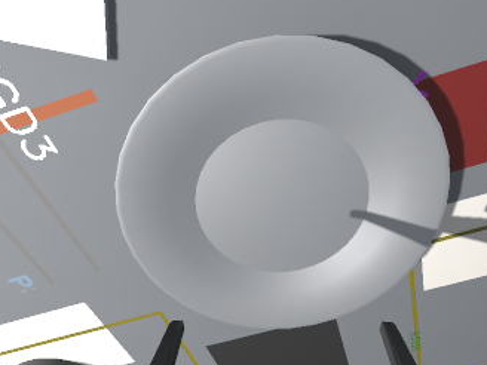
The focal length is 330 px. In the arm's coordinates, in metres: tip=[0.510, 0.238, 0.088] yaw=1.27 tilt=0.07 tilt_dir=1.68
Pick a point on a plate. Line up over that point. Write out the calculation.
Plate: pixel (282, 181)
Going straight down, the gripper lands at: (268, 198)
Error right in the image: about 0.009 m
Error up in the image: about 0.012 m
Image right, in the arm's axes = (cos(yaw), sin(yaw)) = (cos(1.27), sin(1.27)) = (0.296, 0.955)
Image up, in the arm's axes = (-sin(yaw), cos(yaw)) = (-0.955, 0.296)
Move = error right * image right + error up * image up = 0.009 * (0.296, 0.955) + 0.012 * (-0.955, 0.296) = (-0.009, 0.012) m
New position = tip + move = (0.510, 0.238) + (-0.009, 0.012) = (0.501, 0.250) m
Length of the move = sqrt((-0.009)^2 + 0.012^2) = 0.015 m
Lined up before moving (within 0.02 m)? 0.015 < 0.02, so yes
